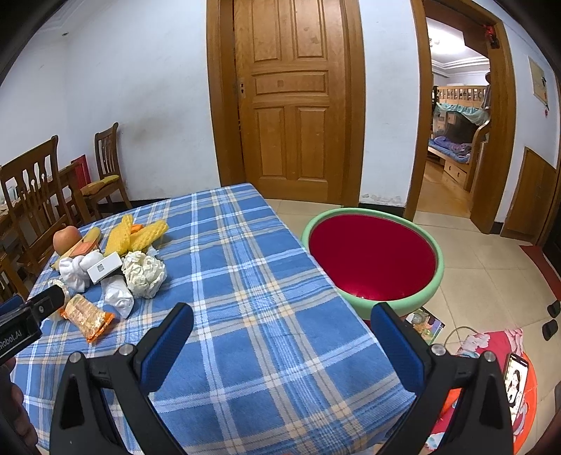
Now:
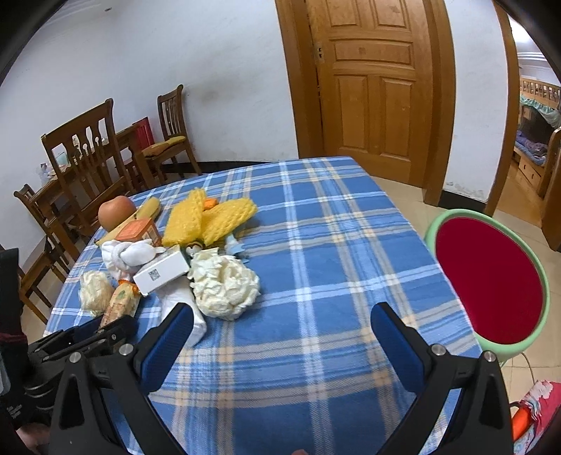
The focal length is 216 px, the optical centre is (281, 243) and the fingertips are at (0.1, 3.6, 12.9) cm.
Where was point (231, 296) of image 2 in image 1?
[147, 274]
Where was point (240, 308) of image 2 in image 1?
[154, 284]
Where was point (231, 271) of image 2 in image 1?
[147, 260]
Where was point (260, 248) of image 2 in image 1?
[170, 254]
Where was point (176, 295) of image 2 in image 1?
[115, 283]
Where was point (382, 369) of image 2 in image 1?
[250, 316]
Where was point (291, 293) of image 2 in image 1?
[188, 276]
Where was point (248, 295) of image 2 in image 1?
[158, 275]
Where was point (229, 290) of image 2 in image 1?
[145, 270]
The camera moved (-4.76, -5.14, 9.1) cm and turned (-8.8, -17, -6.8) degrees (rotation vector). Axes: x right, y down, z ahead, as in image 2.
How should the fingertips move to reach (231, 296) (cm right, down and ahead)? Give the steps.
Same point in image 1: (147, 274)
Lens distortion: significant, but it mostly cancels in the depth
With the camera's turn undone = (147, 274) rotated by (8.8, 17, 6.8) degrees = (224, 228)
Disparity in y = 228 - 296 = -68 px
Pixels from centre = 228 - 243 = -15 px
Depth = (focal length * move down - pixels from centre * move ahead) / disparity = (216 * (-5.14) - (-15) * 9.1) / (-68) = (-1110.24 - (-136.5)) / (-68) = -973.74 / (-68) = 14.3 cm
Right of the camera ≈ -3.4 cm
Down from the camera ≈ 3.7 cm
From the fingertips = (right, down, depth) - fingertips = (-3.4, 3.7, 14.3) - (0.1, 3.6, 12.9) = (-3.5, 0.1, 1.4) cm
Is that point where the fingertips would close? maybe
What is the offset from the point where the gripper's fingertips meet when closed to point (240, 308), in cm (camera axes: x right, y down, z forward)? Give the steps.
Same point in image 1: (154, 284)
Lens distortion: significant, but it mostly cancels in the depth
With the camera's turn undone = (154, 284) rotated by (8.8, 17, 6.8) degrees = (229, 238)
Disparity in y = 238 - 308 = -70 px
Pixels from centre = 238 - 243 = -5 px
Depth = (focal length * move down - pixels from centre * move ahead) / disparity = (216 * (-5.14) - (-5) * 9.1) / (-70) = (-1110.24 - (-45.5)) / (-70) = -1064.74 / (-70) = 15.2 cm
Right of the camera ≈ -3.0 cm
Down from the camera ≈ 4.8 cm
From the fingertips = (right, down, depth) - fingertips = (-3.0, 4.8, 15.2) - (0.1, 3.6, 12.9) = (-3.1, 1.2, 2.3) cm
Is that point where the fingertips would close? no
